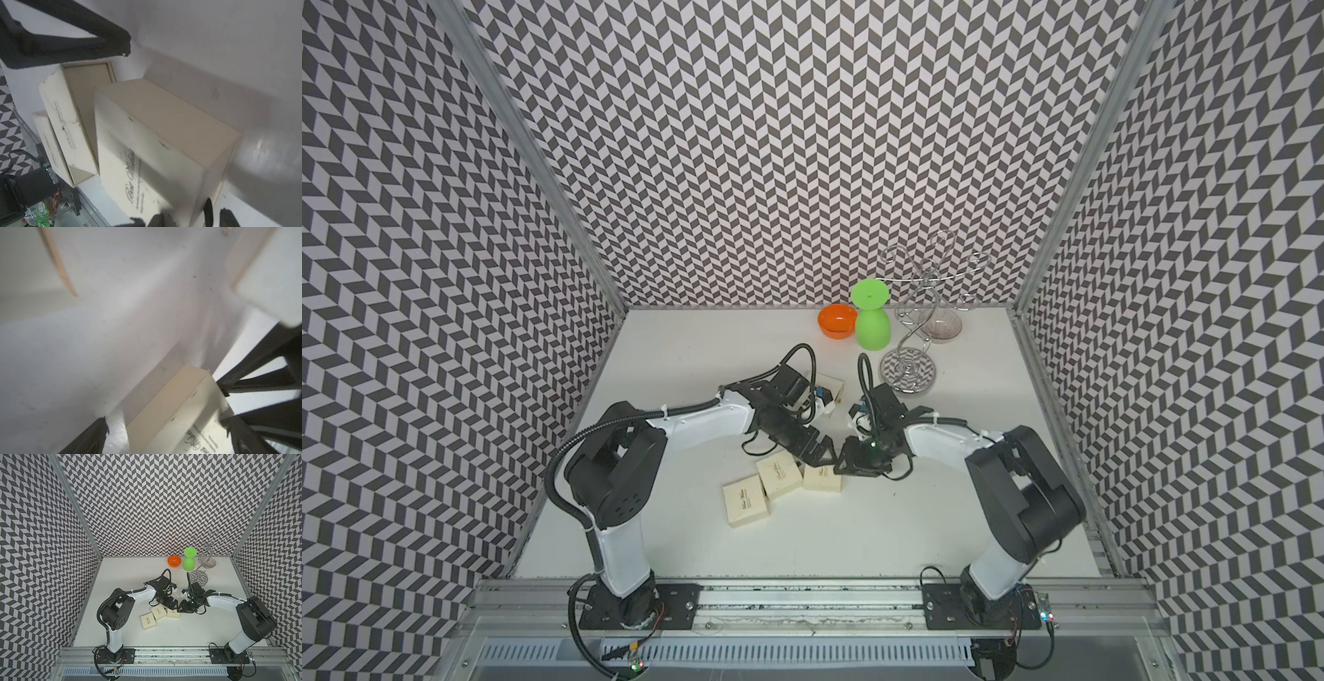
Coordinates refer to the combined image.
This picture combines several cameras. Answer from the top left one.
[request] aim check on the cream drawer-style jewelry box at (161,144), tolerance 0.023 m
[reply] no
